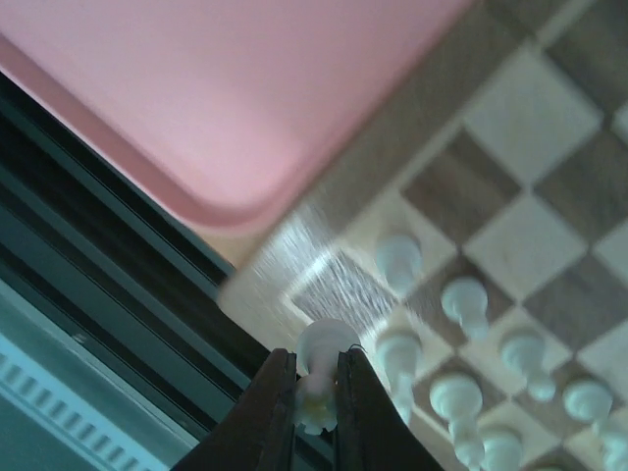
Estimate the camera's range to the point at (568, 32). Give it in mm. Roughly 112 mm.
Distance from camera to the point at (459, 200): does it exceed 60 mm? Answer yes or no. Yes.
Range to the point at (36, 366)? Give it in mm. Roughly 218 mm.
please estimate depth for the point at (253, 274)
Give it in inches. Roughly 6.0 in.
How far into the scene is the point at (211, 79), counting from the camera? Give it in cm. Roughly 15.2 cm.
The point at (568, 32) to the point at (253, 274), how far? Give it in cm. Roughly 13.0 cm.
